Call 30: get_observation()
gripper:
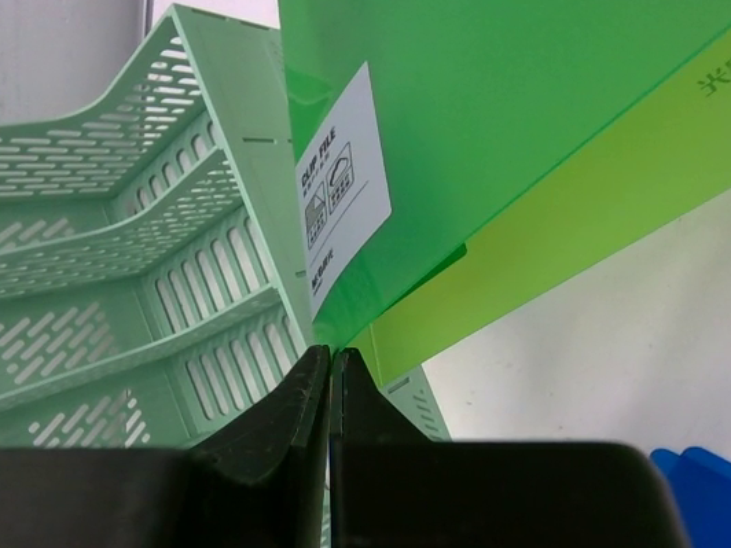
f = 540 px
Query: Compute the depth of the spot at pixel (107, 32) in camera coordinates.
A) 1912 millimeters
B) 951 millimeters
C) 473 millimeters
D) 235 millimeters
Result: C)
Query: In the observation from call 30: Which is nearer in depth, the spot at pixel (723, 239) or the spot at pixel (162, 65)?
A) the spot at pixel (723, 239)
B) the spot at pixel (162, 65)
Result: A)
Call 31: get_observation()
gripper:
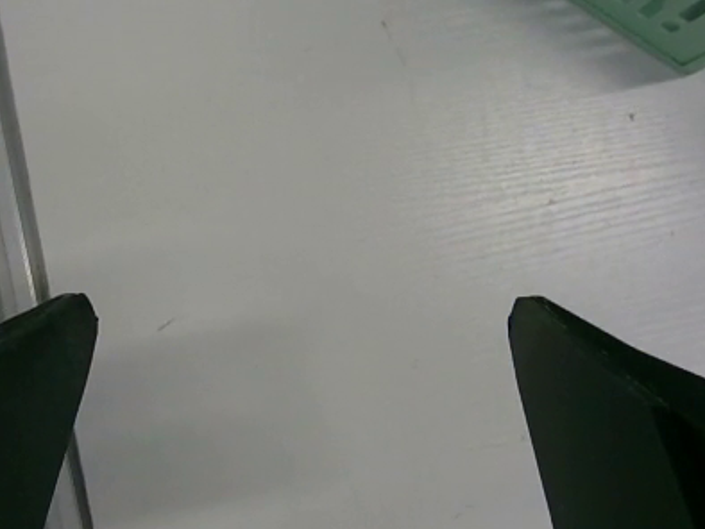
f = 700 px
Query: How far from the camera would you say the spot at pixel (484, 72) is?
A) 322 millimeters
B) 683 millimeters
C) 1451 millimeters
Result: A)
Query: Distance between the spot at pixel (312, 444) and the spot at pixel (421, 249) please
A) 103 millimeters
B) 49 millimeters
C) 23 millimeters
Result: A)
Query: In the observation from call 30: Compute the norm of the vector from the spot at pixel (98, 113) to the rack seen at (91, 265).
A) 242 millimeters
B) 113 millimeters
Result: B)
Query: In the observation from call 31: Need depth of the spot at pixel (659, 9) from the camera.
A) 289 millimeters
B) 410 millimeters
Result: A)
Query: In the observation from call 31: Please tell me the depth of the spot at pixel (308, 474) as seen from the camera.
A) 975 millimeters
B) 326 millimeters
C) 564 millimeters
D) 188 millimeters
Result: B)
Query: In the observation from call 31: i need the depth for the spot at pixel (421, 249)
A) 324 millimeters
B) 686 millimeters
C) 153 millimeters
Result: A)
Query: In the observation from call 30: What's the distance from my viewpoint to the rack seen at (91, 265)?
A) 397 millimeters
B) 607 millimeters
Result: A)
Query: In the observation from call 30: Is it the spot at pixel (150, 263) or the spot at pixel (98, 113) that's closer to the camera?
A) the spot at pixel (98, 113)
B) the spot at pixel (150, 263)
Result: A)
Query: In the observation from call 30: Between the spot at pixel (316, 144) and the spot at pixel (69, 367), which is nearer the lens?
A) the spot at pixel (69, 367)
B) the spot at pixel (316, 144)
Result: B)
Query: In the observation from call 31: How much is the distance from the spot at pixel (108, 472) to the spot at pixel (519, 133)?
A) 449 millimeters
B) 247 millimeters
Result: B)
